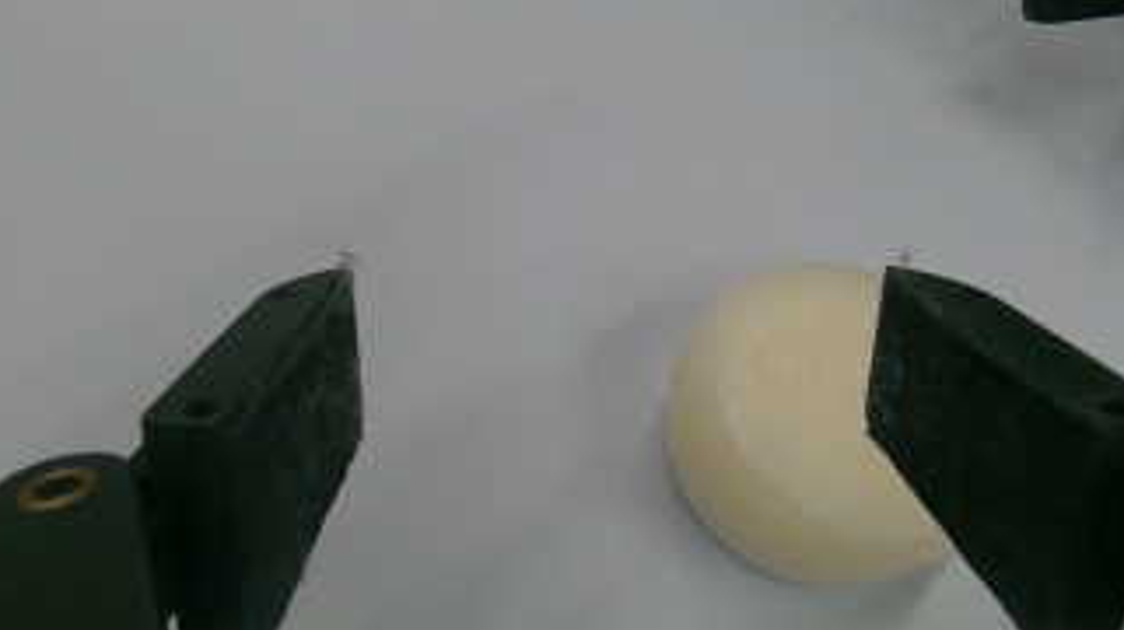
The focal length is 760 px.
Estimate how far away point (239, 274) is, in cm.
19.7
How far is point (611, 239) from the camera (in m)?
0.211
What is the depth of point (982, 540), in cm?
7.9
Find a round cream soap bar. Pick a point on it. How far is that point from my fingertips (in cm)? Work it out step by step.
Where the fingertips would meet: at (604, 316), depth: about 11.2 cm
Round cream soap bar: at (796, 491), depth: about 13.7 cm
Ahead = object depth - fingertip depth = 13.7 - 11.2 = 2.5 cm
Right of the fingertips: about 3.7 cm
Down from the fingertips: about 3.3 cm
Distance = sqrt(ahead^2 + right^2 + down^2) = sqrt(2.5^2 + 3.7^2 + 3.3^2) = 5.6 cm
